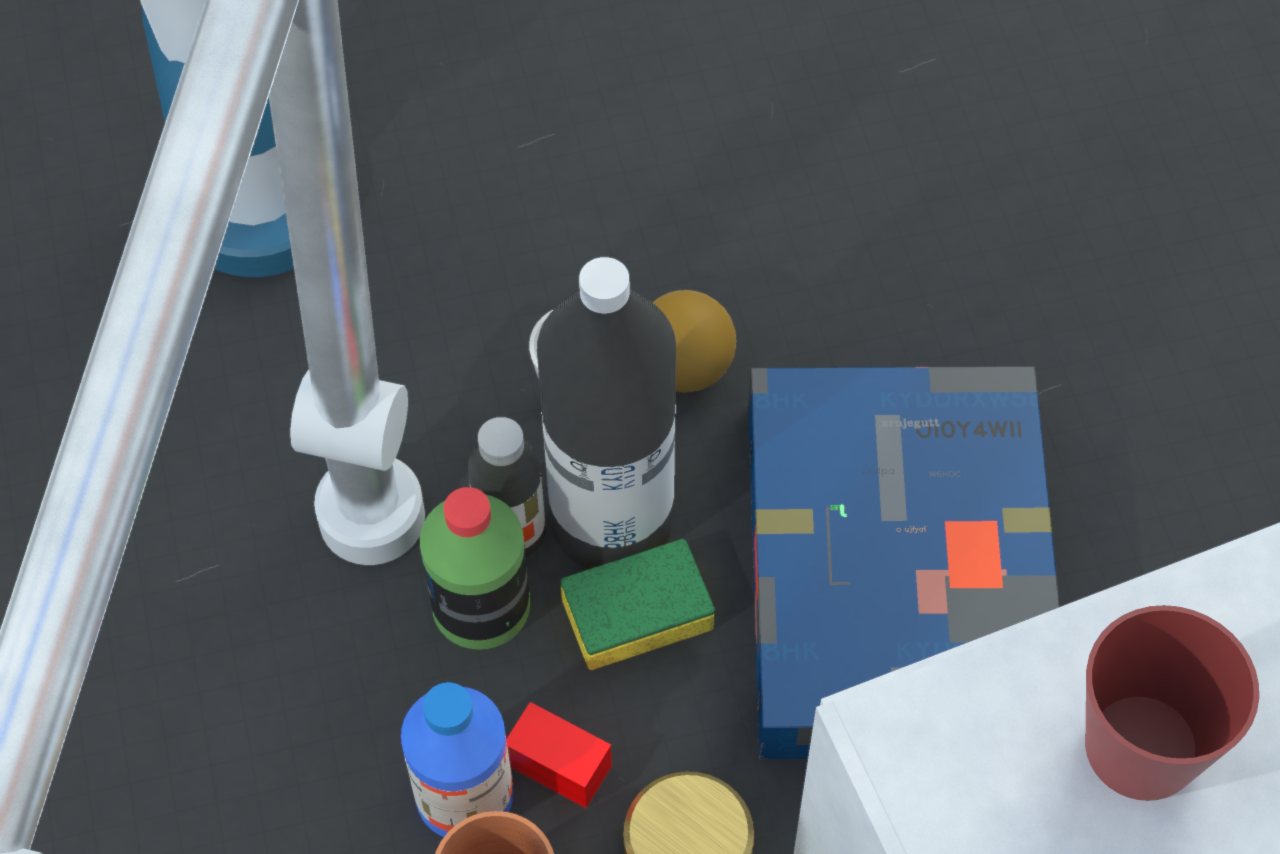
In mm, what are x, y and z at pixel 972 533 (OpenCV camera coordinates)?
(228, 73, 1610)

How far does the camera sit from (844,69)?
6.170 ft

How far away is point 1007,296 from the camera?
1773 mm

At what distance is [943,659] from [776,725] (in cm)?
26.1

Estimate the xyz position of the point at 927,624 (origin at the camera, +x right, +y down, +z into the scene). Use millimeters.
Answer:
(193, 133, 1576)

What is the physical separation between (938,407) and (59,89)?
0.752 metres

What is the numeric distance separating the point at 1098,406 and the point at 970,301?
127 millimetres

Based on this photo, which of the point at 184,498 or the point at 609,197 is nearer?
the point at 184,498

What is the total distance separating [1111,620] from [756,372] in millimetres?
431

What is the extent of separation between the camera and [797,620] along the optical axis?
1578 mm

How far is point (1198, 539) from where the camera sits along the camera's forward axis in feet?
5.479

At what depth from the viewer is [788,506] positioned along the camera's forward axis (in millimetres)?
1621

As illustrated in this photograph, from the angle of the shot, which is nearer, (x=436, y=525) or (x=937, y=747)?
(x=937, y=747)

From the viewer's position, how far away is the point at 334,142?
131.6 cm

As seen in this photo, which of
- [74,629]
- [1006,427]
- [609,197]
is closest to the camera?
[74,629]

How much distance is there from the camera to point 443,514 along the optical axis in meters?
1.544

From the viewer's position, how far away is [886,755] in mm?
1273
